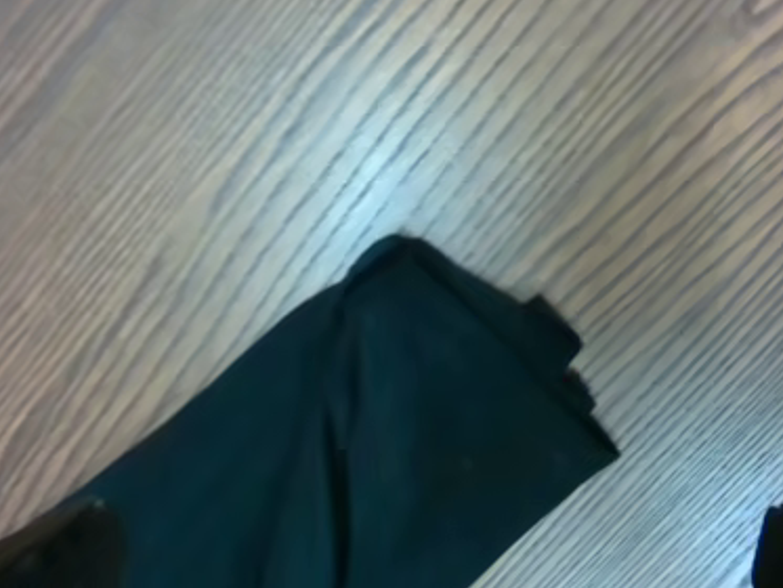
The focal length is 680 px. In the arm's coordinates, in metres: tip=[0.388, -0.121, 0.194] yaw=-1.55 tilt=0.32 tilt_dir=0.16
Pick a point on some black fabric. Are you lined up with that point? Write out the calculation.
Black fabric: pixel (334, 488)
Going straight down, the gripper lands at: (461, 319)
Error right in the picture ~ -0.055 m
Error up in the picture ~ -0.077 m
Picture right, in the arm's axes = (cos(yaw), sin(yaw)) = (cos(-1.55), sin(-1.55)) = (0.021, -1.000)
Picture up, in the arm's axes = (-sin(yaw), cos(yaw)) = (1.000, 0.021)
Move = error right * picture right + error up * picture up = -0.055 * (0.021, -1.000) + (-0.077) * (1.000, 0.021) = (-0.078, 0.053) m
New position = tip + move = (0.388, -0.121) + (-0.078, 0.053) = (0.310, -0.068) m
Length of the move = sqrt((-0.078)**2 + 0.053**2) = 0.094 m
Lined up (within 0.02 m)? 0.094 >= 0.02, so no
